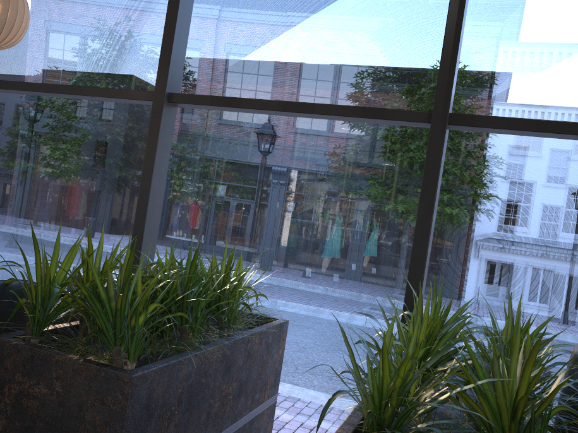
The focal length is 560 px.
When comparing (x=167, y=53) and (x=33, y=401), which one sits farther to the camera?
(x=167, y=53)

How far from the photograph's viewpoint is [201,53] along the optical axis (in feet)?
14.3

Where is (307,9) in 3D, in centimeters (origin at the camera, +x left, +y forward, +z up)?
(-14, 409, 151)

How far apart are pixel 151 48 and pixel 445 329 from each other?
10.4 ft

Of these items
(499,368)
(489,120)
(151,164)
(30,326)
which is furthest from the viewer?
(151,164)

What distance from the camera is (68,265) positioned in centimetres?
244

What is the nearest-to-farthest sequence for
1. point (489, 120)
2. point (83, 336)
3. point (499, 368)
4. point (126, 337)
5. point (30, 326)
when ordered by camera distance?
point (499, 368)
point (126, 337)
point (30, 326)
point (83, 336)
point (489, 120)

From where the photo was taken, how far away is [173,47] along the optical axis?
422 cm

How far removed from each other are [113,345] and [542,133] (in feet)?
9.00

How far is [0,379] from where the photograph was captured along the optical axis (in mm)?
2265

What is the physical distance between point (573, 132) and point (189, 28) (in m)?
2.85

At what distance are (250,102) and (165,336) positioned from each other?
6.74 ft

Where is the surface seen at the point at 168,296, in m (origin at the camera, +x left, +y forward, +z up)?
(0.58, 2.68, -0.39)

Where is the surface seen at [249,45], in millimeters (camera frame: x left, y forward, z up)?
(297, 4227, 1291)

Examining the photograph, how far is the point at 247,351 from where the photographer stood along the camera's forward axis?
3.13 metres

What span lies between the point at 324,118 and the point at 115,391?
2.48 m

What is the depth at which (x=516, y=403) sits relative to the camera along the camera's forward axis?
1.79 meters

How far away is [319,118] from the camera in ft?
13.1

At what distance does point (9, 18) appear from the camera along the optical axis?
3.49 metres

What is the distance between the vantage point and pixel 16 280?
2.50 m

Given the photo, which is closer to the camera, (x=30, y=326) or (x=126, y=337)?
(x=126, y=337)

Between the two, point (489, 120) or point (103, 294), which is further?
point (489, 120)

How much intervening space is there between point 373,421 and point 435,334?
2.53ft
